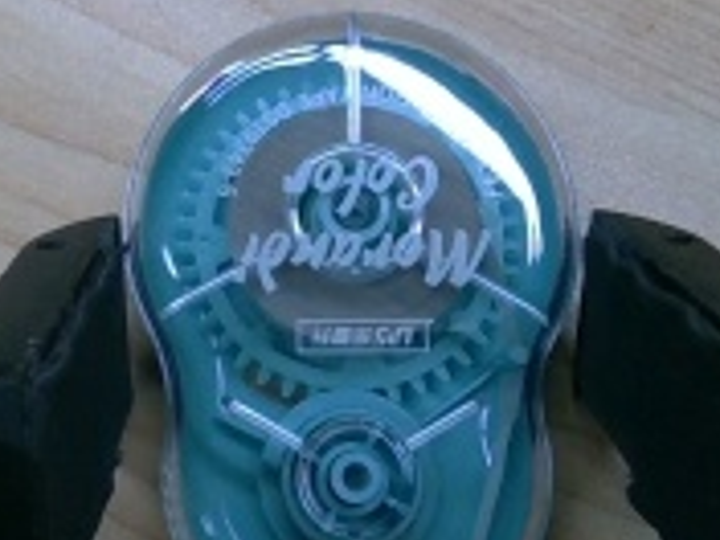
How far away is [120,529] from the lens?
10.4 centimetres

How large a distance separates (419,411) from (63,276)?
0.114 ft

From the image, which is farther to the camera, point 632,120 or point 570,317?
point 632,120

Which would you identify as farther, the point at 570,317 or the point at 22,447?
the point at 570,317

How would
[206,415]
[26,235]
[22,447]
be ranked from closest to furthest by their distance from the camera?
[22,447]
[206,415]
[26,235]

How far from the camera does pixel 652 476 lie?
79mm

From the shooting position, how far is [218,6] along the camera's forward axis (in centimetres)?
12.1

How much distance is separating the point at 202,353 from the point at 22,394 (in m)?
0.024

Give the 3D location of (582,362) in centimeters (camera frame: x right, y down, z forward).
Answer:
(2.2, 0.9, 9.0)

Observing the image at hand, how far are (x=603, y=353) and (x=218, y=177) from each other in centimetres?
4.0

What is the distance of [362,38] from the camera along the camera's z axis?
91mm

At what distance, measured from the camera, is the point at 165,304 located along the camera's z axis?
0.085 m

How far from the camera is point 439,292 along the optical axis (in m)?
0.085

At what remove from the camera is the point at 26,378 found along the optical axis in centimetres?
6.3

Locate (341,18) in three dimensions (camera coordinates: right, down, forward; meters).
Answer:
(-0.002, -0.027, 0.094)

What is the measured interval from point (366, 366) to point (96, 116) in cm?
5.6

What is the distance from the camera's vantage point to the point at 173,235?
8.6cm

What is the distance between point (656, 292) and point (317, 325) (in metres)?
0.030

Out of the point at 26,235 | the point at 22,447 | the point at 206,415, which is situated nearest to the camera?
the point at 22,447

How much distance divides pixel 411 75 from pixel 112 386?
4.2cm

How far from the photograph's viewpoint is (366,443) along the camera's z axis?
82mm

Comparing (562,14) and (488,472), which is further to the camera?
(562,14)

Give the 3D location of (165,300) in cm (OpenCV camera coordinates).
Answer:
(-1.9, 0.3, 8.5)
